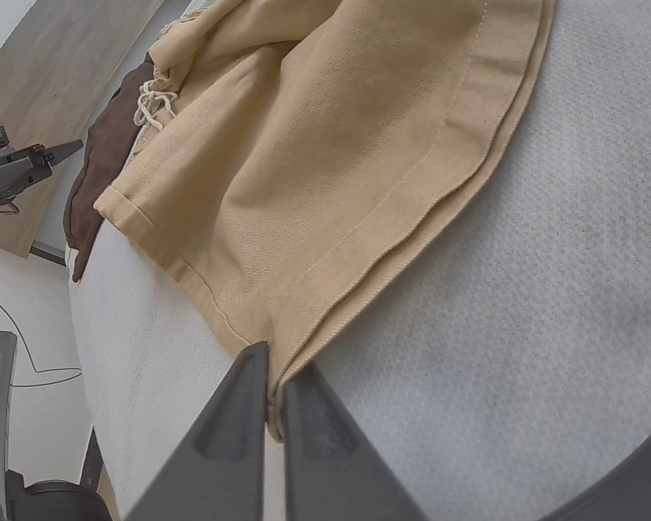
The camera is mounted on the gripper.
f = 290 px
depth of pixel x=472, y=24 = 79 millimetres
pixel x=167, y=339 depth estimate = 157 millimetres
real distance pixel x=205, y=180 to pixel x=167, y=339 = 96 millimetres
